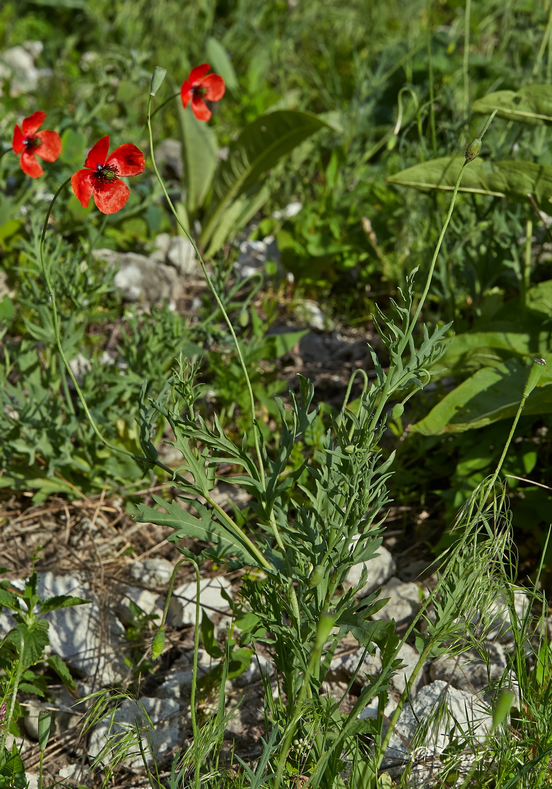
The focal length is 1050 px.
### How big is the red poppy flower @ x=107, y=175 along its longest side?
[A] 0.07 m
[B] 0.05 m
[B] 0.05 m

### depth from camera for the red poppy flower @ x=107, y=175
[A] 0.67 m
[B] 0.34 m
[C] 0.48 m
[A] 0.67 m

